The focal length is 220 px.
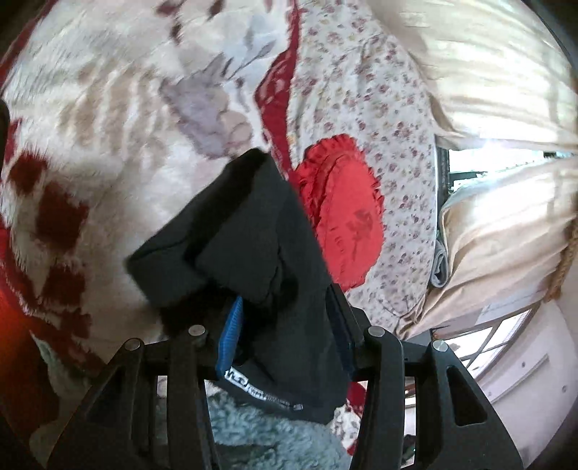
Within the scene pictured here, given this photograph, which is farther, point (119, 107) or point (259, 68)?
point (259, 68)

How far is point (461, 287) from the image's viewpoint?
1.054m

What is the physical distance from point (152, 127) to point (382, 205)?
69.9 centimetres

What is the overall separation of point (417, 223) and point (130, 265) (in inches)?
35.22

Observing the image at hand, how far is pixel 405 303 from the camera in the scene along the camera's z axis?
3.216ft

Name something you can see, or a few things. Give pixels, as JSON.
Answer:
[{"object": "black pants", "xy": [253, 231]}]

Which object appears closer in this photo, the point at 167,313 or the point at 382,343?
the point at 382,343

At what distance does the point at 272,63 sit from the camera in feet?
0.800

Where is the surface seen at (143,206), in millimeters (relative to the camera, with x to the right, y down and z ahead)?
(-75, -16, 99)

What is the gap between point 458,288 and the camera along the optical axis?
3.471ft

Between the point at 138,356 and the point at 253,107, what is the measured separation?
1.002 feet

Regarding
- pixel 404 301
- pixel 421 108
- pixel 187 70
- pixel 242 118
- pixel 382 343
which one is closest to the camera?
pixel 382 343

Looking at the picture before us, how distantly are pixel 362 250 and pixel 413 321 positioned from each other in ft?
2.674

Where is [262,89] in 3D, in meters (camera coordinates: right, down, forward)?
(-0.033, -0.216, 0.274)

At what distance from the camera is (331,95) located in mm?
494

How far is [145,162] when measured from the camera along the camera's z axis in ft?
0.331

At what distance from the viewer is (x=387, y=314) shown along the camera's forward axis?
3.284ft

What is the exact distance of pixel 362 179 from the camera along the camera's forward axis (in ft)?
1.755
